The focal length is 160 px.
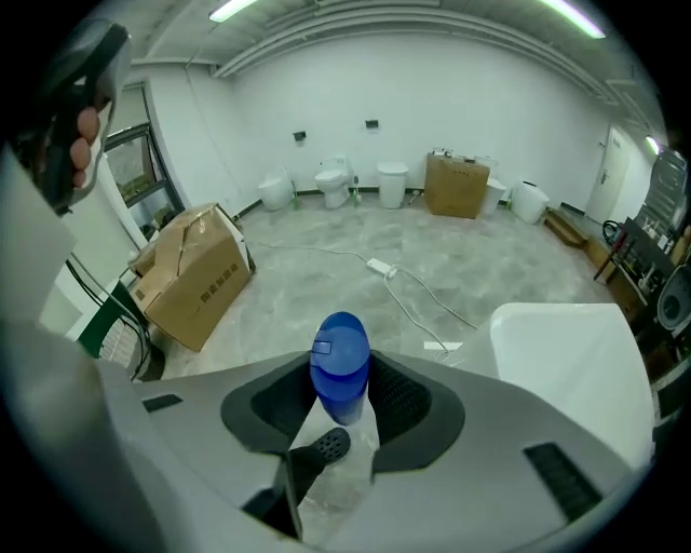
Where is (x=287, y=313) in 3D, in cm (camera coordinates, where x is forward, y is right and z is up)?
(99.3, -36.5, -25.0)

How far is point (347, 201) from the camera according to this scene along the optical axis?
2.317 metres

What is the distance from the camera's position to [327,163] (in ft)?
7.003

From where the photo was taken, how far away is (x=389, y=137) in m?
1.869

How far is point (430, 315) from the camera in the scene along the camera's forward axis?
873 mm

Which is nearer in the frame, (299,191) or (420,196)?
(420,196)

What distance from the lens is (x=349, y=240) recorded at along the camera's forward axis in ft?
4.993

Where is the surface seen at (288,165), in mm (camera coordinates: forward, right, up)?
(2469, -983, 1903)

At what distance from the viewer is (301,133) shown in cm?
203.2

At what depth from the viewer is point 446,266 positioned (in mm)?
1144

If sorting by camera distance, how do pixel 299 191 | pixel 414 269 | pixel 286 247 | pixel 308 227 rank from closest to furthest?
pixel 414 269 < pixel 286 247 < pixel 308 227 < pixel 299 191

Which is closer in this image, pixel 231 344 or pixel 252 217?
pixel 231 344

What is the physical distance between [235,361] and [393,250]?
138.7cm

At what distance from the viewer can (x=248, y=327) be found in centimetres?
93.7

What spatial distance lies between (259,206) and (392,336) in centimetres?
314.9

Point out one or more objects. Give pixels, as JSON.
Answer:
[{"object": "bathtub", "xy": [568, 351]}]

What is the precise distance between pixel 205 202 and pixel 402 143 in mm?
2969

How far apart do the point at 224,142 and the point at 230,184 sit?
72.1 cm
